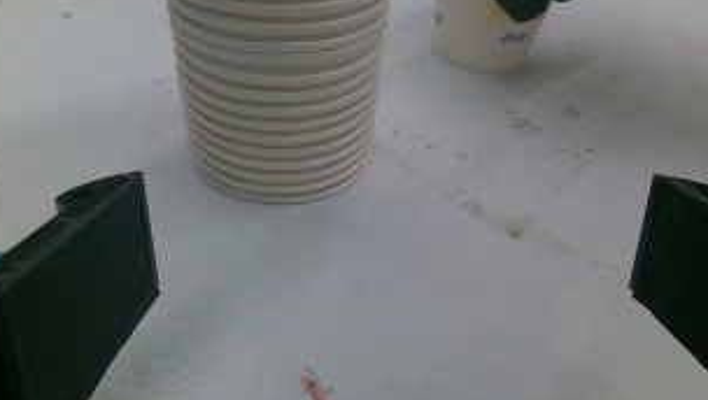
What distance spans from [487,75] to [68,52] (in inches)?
8.63

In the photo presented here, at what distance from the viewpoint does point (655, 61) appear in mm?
302

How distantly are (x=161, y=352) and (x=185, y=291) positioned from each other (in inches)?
0.81

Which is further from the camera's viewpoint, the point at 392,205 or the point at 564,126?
the point at 564,126

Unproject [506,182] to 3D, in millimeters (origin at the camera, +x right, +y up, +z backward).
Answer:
(61, 7, -203)

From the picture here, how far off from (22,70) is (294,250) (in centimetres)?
17.4

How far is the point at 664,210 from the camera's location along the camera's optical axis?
9.2 cm

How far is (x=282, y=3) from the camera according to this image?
0.448 ft

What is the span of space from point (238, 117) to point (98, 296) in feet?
0.309

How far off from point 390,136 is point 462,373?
0.112m

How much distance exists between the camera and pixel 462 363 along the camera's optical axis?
141mm

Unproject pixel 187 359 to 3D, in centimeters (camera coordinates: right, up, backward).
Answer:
(-4.4, -4.2, -13.4)

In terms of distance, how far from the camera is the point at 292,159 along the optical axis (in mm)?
171

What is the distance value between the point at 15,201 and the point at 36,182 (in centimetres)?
1.1

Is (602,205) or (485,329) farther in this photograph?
(602,205)

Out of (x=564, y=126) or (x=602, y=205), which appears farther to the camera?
(x=564, y=126)

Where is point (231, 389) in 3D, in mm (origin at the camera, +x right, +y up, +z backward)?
(-31, -48, -129)

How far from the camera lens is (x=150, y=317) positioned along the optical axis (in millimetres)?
143

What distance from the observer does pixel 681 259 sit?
0.288 feet

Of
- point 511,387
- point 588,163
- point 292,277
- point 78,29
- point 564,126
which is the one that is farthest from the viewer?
point 78,29

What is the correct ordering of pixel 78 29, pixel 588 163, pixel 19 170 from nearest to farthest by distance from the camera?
pixel 19 170, pixel 588 163, pixel 78 29

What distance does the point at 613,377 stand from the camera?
0.464ft

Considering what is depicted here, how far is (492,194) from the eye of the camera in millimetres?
197
